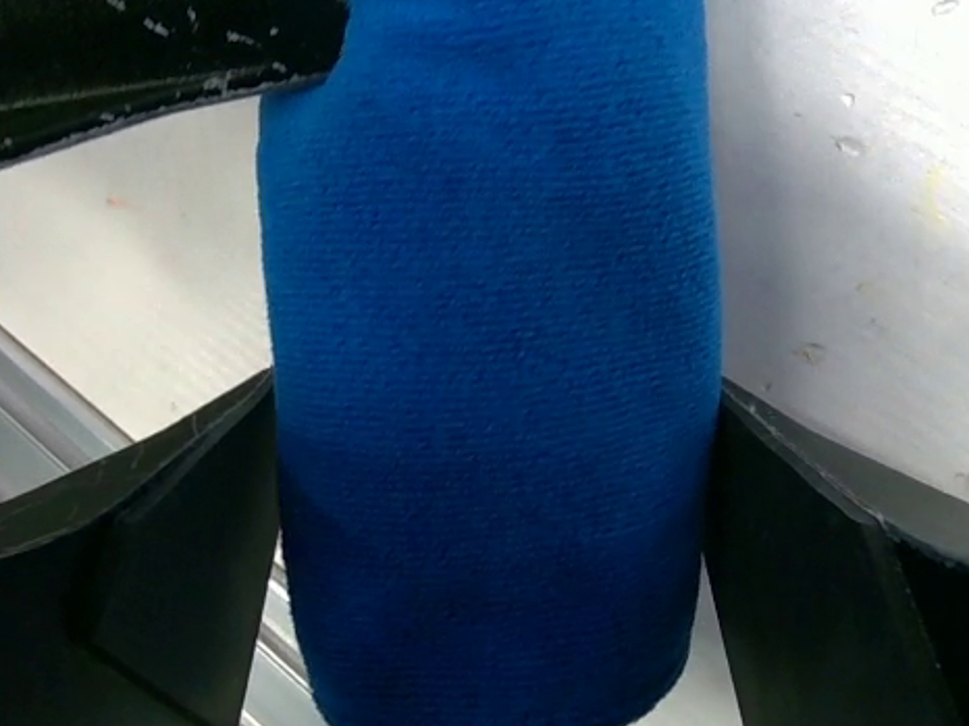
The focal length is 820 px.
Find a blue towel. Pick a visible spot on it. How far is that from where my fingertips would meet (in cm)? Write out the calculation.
Where the fingertips would meet: at (487, 388), depth: about 14.9 cm
Blue towel: at (489, 213), depth: about 10.3 cm
Ahead = object depth - fingertip depth = 10.3 - 14.9 = -4.6 cm
Right of the fingertips: about 0.1 cm
Down from the fingertips: about -2.7 cm
Total distance = sqrt(ahead^2 + right^2 + down^2) = sqrt((-4.6)^2 + 0.1^2 + (-2.7)^2) = 5.3 cm
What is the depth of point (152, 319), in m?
0.21
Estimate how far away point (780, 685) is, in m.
0.10
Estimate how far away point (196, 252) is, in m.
0.20
